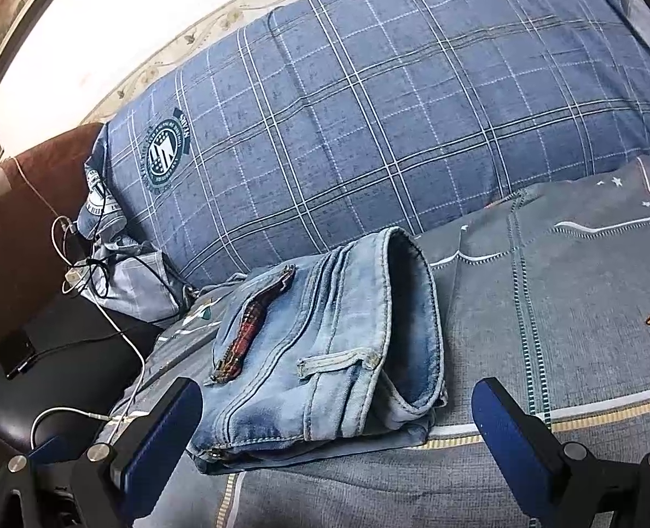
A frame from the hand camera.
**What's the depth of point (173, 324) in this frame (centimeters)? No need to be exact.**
55 centimeters

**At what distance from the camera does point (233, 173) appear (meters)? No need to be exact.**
0.54 meters

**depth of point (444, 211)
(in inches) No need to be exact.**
19 inches

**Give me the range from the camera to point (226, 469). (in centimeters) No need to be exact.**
23 centimeters

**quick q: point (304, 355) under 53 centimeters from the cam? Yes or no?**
yes

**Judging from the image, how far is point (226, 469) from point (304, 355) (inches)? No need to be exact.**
5 inches

